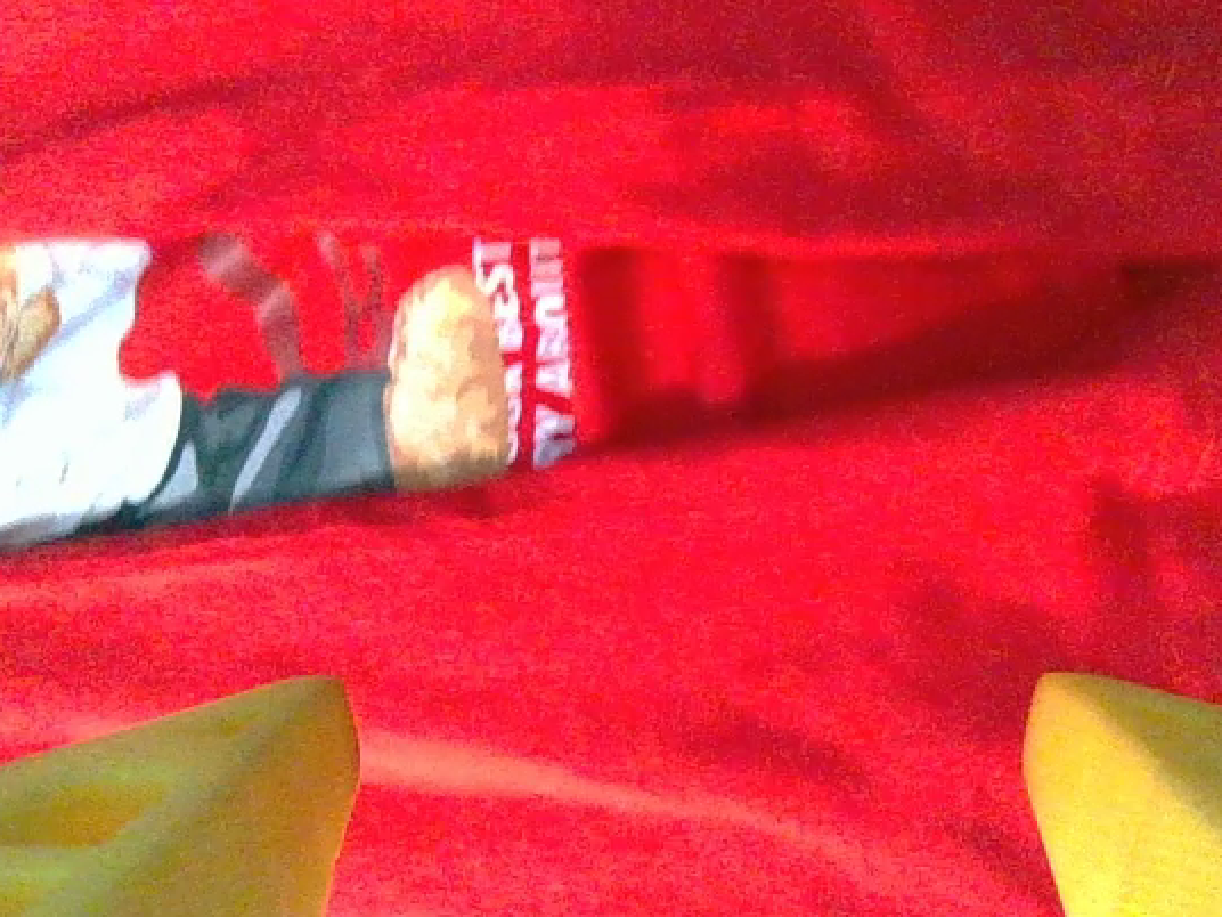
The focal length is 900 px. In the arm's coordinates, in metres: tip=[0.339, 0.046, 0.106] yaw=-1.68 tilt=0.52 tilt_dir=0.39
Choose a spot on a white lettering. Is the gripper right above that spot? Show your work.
White lettering: pixel (548, 345)
Where the gripper would land: (797, 569)
Gap right in the picture ≈ -0.056 m
Gap up in the picture ≈ 0.044 m
Picture right, in the arm's axes = (cos(yaw), sin(yaw)) = (cos(-1.68), sin(-1.68)) = (-0.109, -0.994)
Picture up, in the arm's axes = (-sin(yaw), cos(yaw)) = (0.994, -0.109)
Move = gap right × picture right + gap up × picture up = -0.056 × (-0.109, -0.994) + 0.044 × (0.994, -0.109) = (0.050, 0.051) m
Goal = tip + move = (0.339, 0.046) + (0.050, 0.051) = (0.389, 0.097) m
Length of the move = √(0.050² + 0.051²) = 0.071 m
Lined up (within 0.02 m)? 0.071 ≥ 0.02, so no
